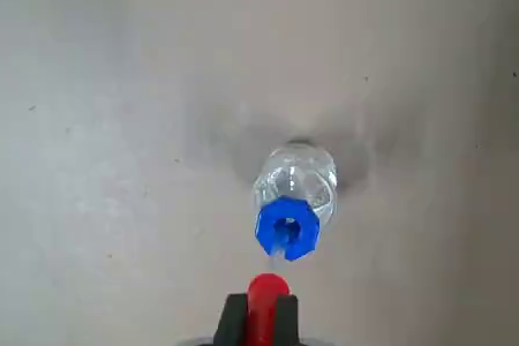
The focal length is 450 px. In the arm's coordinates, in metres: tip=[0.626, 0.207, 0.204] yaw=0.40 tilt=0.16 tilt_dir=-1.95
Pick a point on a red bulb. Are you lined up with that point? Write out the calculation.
Red bulb: pixel (268, 285)
Going straight down, the gripper lands at: (292, 222)
Gap right in the image ≈ 0.001 m
Gap up in the image ≈ 0.010 m, after correcting for the viewing angle (in raw pixels, the point is below the landing spot)
Image right, in the arm's axes = (cos(yaw), sin(yaw)) = (cos(0.40), sin(0.40)) = (0.921, 0.389)
Image up, in the arm's axes = (-sin(yaw), cos(yaw)) = (-0.389, 0.921)
Move = gap right × image right + gap up × image up = 0.001 × (0.921, 0.389) + 0.010 × (-0.389, 0.921) = (-0.003, 0.010) m
Goal = tip + move = (0.626, 0.207) + (-0.003, 0.010) = (0.623, 0.217) m
Length of the move = √((-0.003)² + 0.010²) = 0.010 m
Lined up (within 0.02 m)? 0.010 < 0.02, so yes
